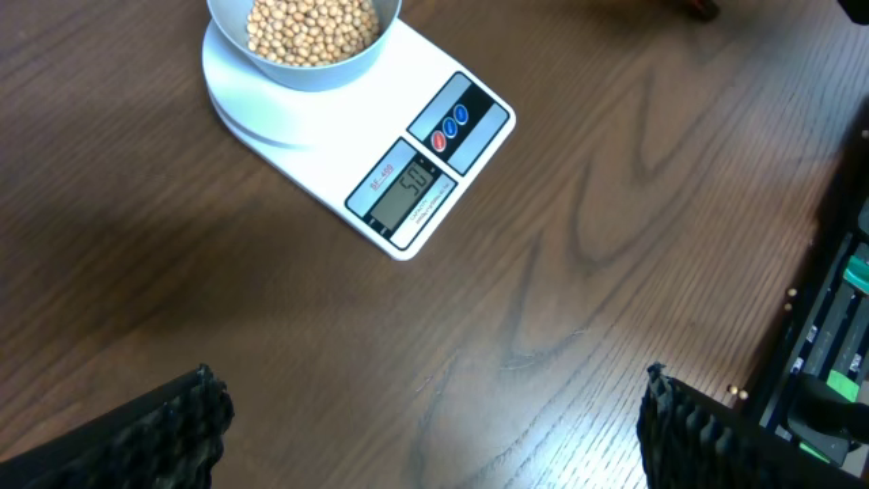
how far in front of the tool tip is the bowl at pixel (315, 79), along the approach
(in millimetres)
228mm
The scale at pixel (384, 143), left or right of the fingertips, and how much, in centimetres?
3.9cm to the left
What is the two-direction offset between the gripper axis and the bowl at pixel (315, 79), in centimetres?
7.8cm to the left, then 4.3cm up
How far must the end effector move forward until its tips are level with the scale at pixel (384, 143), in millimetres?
254mm
